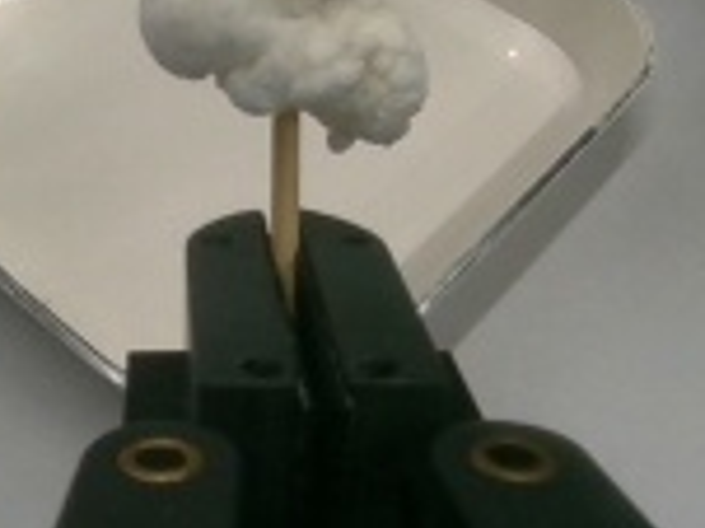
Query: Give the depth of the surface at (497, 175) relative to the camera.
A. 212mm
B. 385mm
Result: A. 212mm
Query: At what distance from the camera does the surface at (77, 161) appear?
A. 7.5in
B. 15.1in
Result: A. 7.5in
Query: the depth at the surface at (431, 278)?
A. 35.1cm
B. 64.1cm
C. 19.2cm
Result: C. 19.2cm
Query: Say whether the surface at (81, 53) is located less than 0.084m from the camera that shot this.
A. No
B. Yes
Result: A. No
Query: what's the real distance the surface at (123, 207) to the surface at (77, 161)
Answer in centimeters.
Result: 1.5cm
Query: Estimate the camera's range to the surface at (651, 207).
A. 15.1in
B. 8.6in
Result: B. 8.6in
